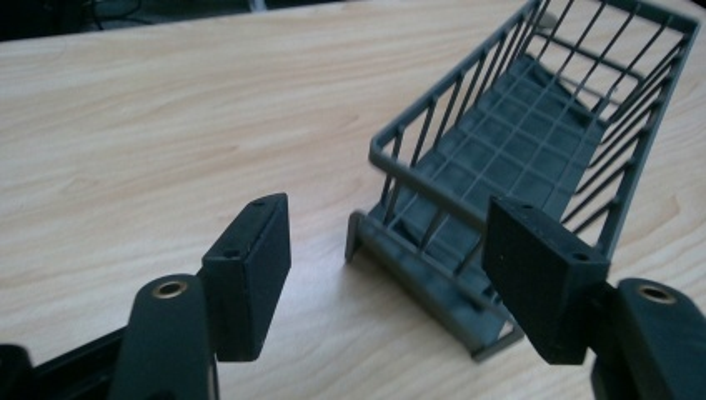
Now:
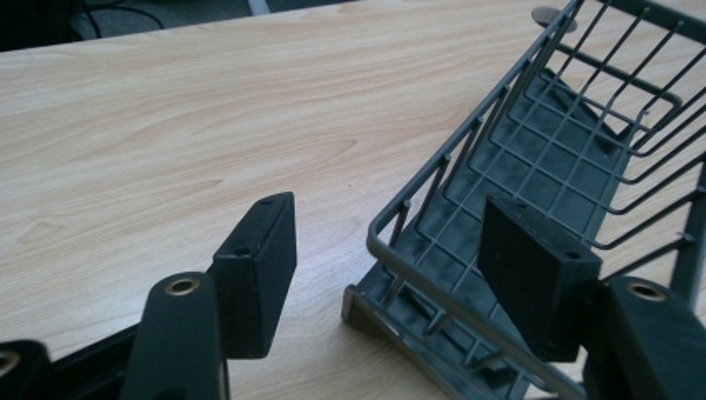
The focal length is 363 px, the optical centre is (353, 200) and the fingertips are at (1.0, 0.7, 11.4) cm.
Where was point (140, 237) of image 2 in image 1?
[167, 191]
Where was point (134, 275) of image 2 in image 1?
[161, 221]
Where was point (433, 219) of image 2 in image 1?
[425, 170]
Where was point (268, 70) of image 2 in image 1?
[278, 57]
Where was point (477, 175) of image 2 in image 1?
[463, 137]
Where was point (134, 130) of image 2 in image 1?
[159, 104]
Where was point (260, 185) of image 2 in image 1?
[273, 151]
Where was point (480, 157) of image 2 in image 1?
[467, 122]
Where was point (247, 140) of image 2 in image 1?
[260, 114]
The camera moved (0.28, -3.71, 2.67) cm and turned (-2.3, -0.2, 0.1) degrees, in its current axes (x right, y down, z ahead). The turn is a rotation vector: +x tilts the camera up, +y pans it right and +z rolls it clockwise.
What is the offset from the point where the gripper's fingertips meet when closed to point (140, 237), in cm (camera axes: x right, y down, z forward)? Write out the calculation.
Match in image 1: (167, 191)
Lens distortion: small
Corrected for the turn = (167, 191) rotated by (2.3, 0.2, -0.1) degrees = (168, 177)
Parallax in y = 177 − 237 = -60 px
Pixels from centre = 177 − 200 = -23 px
Depth = (focal length × move down − pixels from centre × move ahead) / parallax = (363 × (-3.71) − (-23) × 2.67) / (-60) = (-1346.73 − (-61.41)) / (-60) = -1285.32 / (-60) = 21.4 cm
Right of the camera = (x − centre x) × depth / focal length = (140 − 353) × 21.4 / 363 = -12.6 cm
Down from the camera = (y − centre y) × depth / focal length = (237 − 200) × 21.4 / 363 = 2.2 cm
From the fingertips = (right, down, depth) − fingertips = (-12.6, 2.2, 21.4) − (1.0, 0.7, 11.4) = (-13.6, 1.5, 10.0) cm
Would closing now pinch that exact spot? no
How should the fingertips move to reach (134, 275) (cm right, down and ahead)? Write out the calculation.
Match in image 1: (161, 221)
Lens distortion: small
Corrected for the turn = (161, 221) rotated by (2.3, 0.2, -0.1) degrees = (163, 207)
Parallax in y = 207 − 275 = -68 px
Pixels from centre = 207 − 200 = 7 px
Depth = (focal length × move down − pixels from centre × move ahead) / parallax = (363 × (-3.71) − 7 × 2.67) / (-68) = (-1346.73 − 18.69) / (-68) = -1365.42 / (-68) = 20.1 cm
Right of the camera ≈ -12.3 cm
Down from the camera ≈ 4.2 cm
From the fingertips = (right, down, depth) − fingertips = (-12.3, 4.2, 20.1) − (1.0, 0.7, 11.4) = (-13.3, 3.5, 8.7) cm
Would closing now pinch that exact spot? no
